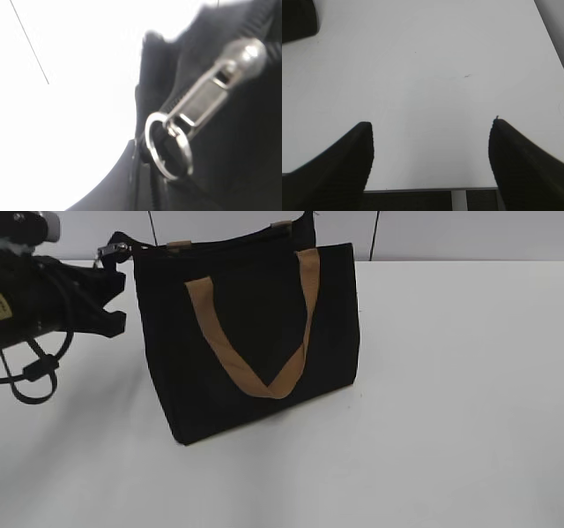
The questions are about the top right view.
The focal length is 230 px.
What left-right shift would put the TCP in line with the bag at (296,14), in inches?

Left 8.4 in.

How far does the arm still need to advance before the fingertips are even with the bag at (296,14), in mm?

304 mm.

